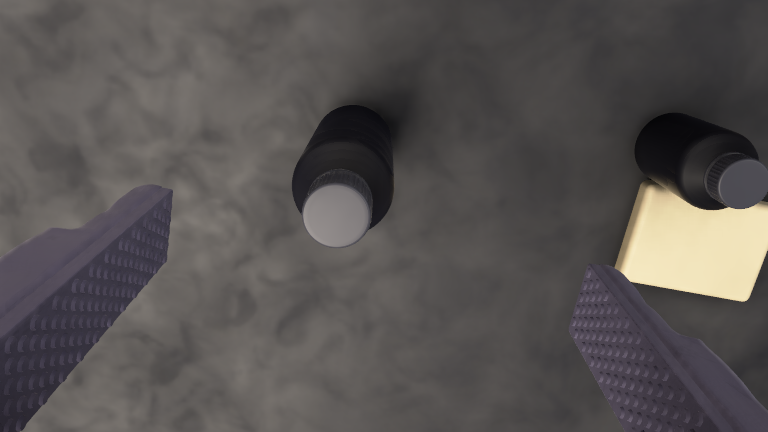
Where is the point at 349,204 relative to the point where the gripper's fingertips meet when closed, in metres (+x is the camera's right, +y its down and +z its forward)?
(-0.011, -0.018, 0.036)

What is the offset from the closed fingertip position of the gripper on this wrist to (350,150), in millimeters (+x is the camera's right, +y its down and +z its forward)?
(-12, -41, 65)

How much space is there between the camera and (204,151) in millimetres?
380

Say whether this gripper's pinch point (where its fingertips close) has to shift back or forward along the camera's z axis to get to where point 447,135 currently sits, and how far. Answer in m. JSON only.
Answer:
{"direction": "forward", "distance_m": 0.169}

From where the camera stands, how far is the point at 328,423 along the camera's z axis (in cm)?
43.4

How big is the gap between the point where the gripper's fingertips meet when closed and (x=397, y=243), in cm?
18.9

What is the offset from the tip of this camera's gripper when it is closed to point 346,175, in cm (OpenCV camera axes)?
(-1.2, -3.0, 4.6)

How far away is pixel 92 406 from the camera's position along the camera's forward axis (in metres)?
0.430

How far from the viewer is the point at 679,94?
14.57 inches

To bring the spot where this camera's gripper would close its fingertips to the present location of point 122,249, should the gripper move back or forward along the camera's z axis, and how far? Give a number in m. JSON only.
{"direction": "back", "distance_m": 0.046}

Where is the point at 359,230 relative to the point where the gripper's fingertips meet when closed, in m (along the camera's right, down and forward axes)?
(-0.007, -0.009, 0.039)

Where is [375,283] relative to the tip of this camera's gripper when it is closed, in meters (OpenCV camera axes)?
(-0.003, 0.027, 0.197)

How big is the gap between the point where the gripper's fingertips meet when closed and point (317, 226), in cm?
4.6

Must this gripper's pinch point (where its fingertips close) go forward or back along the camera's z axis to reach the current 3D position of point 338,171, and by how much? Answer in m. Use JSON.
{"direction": "forward", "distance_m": 0.050}

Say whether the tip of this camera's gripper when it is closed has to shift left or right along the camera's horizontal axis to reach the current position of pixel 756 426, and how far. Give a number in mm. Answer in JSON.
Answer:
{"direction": "right", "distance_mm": 74}

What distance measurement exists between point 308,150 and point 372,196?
33 mm

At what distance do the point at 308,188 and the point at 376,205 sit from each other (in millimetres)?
29

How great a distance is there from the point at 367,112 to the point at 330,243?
0.407 ft

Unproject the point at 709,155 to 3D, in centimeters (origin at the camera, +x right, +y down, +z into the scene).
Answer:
(15.3, -2.8, 31.2)

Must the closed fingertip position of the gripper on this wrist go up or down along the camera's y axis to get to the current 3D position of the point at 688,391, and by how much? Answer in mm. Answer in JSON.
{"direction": "down", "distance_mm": 22}
